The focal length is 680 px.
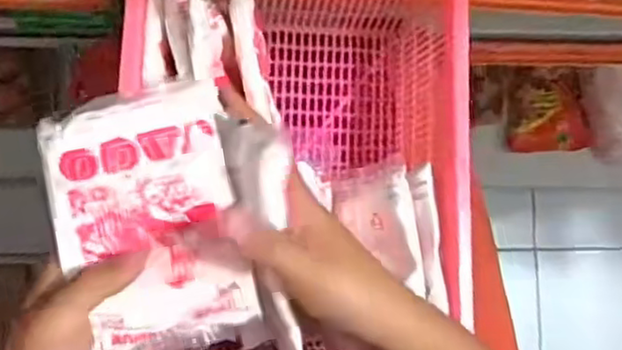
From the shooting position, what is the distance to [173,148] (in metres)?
0.314

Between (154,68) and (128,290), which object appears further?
(154,68)

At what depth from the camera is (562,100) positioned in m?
1.017

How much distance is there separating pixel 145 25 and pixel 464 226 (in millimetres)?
253

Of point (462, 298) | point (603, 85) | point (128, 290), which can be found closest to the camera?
point (128, 290)

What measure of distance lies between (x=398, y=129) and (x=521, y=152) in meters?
0.576

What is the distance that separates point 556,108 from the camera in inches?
40.09

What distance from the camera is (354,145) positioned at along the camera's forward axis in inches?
21.37

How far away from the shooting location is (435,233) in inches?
18.29

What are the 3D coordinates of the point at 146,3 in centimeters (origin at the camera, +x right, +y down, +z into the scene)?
(-11.3, -11.7, 45.5)

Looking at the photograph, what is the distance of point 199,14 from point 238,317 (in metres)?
0.207

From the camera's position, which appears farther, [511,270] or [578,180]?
[511,270]

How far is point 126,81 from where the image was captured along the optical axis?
445 millimetres

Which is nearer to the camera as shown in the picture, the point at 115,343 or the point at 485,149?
the point at 115,343

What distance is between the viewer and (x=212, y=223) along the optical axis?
1.057ft

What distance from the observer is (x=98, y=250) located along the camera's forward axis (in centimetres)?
30.9

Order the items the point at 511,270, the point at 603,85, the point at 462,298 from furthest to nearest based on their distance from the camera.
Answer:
the point at 511,270
the point at 603,85
the point at 462,298

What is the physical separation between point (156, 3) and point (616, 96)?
2.510 ft

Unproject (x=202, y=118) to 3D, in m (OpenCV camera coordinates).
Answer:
(-0.052, -0.027, 0.321)

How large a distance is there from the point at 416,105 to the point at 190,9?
19.1cm

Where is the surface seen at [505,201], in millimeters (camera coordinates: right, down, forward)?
(336, 47, 1211)

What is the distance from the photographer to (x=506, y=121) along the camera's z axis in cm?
105.3

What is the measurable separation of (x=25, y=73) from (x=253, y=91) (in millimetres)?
614
